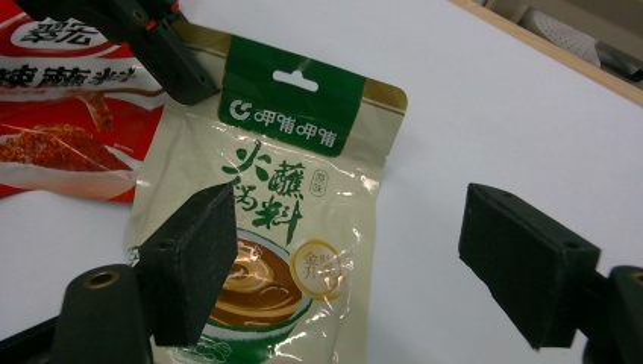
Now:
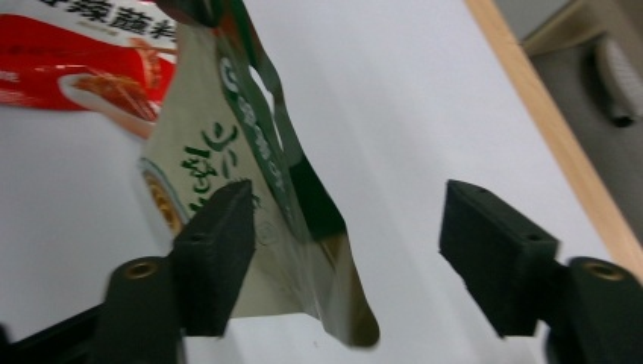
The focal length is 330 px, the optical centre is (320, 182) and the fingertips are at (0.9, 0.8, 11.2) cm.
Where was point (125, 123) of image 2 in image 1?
[78, 189]
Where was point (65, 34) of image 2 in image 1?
out of view
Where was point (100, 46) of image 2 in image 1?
[25, 105]
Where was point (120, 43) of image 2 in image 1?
[51, 97]
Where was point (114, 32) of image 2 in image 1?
[42, 91]
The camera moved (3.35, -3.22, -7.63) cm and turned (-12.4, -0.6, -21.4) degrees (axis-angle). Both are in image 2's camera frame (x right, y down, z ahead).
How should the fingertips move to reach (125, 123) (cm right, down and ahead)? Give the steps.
In image 1: (78, 189)
Lens distortion: small
Without the rotation = (78, 189) rotated by (12.4, 0.6, 21.4) degrees = (100, 26)
Shift in y = 26 − 123 = -97 px
Pixels from centre = 26 − 182 = -156 px
Depth = (focal length × move down − pixels from centre × move ahead) ÷ shift = (330 × (-3.22) − (-156) × (-7.63)) ÷ (-97) = (-1062.6 − 1190.28) ÷ (-97) = -2252.88 ÷ (-97) = 23.2 cm
Right of the camera = (x − centre x) × depth ÷ focal length = (125 − 320) × 23.2 ÷ 330 = -13.7 cm
Down from the camera = (y − centre y) × depth ÷ focal length = (123 − 182) × 23.2 ÷ 330 = -4.1 cm
Offset = (right, down, depth) − fingertips = (-13.7, -4.1, 23.2) − (0.9, 0.8, 11.2) = (-14.6, -4.9, 12.0) cm
Between the fingers? no
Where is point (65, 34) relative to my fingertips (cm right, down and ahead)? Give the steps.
In image 1: out of view, so can't triangulate
Depth ≈ 22.6 cm
Right of the camera ≈ -17.6 cm
Down from the camera ≈ -10.3 cm
Offset = (right, down, depth) − fingertips = (-17.6, -10.3, 22.6) − (0.9, 0.8, 11.2) = (-18.5, -11.1, 11.4) cm
Between the fingers? no
